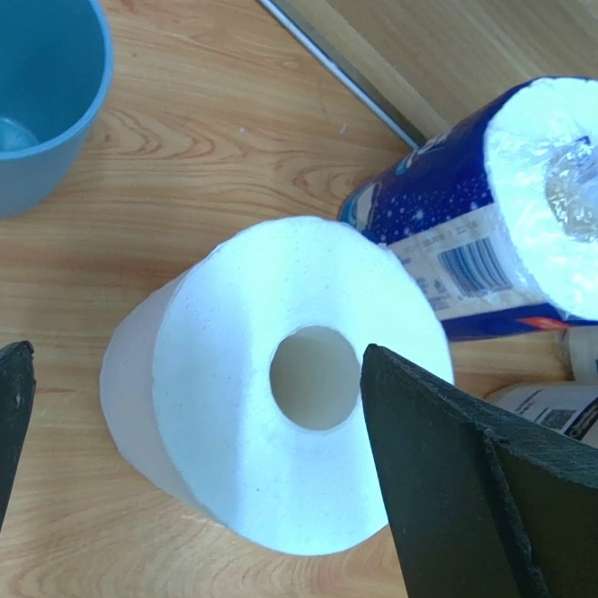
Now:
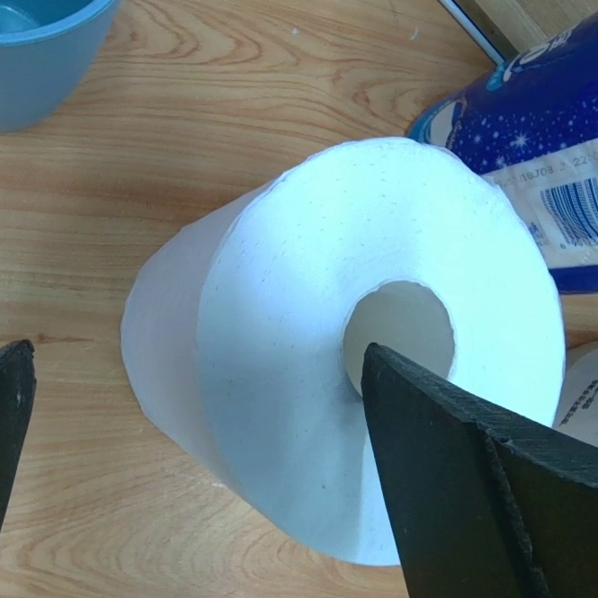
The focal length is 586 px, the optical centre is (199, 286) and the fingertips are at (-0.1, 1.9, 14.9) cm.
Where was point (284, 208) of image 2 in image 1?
[219, 271]
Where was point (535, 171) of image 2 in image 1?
[432, 238]
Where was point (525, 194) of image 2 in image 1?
[427, 257]
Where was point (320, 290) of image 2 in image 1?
[249, 334]
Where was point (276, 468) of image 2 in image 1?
[220, 474]
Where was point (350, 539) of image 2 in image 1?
[280, 534]
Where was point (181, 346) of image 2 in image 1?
[142, 384]
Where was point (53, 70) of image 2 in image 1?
[44, 173]
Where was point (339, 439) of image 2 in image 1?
[269, 450]
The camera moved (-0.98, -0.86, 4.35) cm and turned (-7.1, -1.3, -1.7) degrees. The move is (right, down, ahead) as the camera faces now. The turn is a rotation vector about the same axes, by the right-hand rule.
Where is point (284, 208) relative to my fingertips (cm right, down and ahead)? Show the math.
Match in image 1: (219, 271)
Lens distortion: small
Corrected for the turn = (219, 271) rotated by (7.1, 1.3, 1.7) degrees = (234, 198)
Parallax in x = 234 - 284 = -50 px
Pixels from centre = 234 - 199 = 35 px
Depth = (focal length * move right - pixels from centre * move ahead) / parallax = (586 * (-0.98) - 35 * 4.35) / (-50) = (-574.28 - 152.25) / (-50) = -726.53 / (-50) = 14.5 cm
Right of the camera = (x - centre x) * depth / focal length = (284 - 199) * 14.5 / 586 = 2.1 cm
Down from the camera = (y - centre y) * depth / focal length = (208 - 286) * 14.5 / 586 = -1.9 cm
Offset = (right, down, depth) - fingertips = (2.1, -1.9, 14.5) - (-0.1, 1.9, 14.9) = (2.2, -3.8, -0.4) cm
Between the fingers? no
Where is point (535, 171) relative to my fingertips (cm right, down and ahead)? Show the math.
Match in image 1: (432, 238)
Lens distortion: small
Corrected for the turn = (432, 238) rotated by (7.1, 1.3, 1.7) degrees = (454, 170)
Parallax in x = 454 - 535 = -81 px
Pixels from centre = 454 - 199 = 255 px
Depth = (focal length * move right - pixels from centre * move ahead) / parallax = (586 * (-0.98) - 255 * 4.35) / (-81) = (-574.28 - 1109.25) / (-81) = -1683.53 / (-81) = 20.8 cm
Right of the camera = (x - centre x) * depth / focal length = (535 - 199) * 20.8 / 586 = 11.9 cm
Down from the camera = (y - centre y) * depth / focal length = (171 - 286) * 20.8 / 586 = -4.1 cm
Offset = (right, down, depth) - fingertips = (11.9, -4.1, 20.8) - (-0.1, 1.9, 14.9) = (12.0, -6.0, 5.9) cm
Between the fingers? no
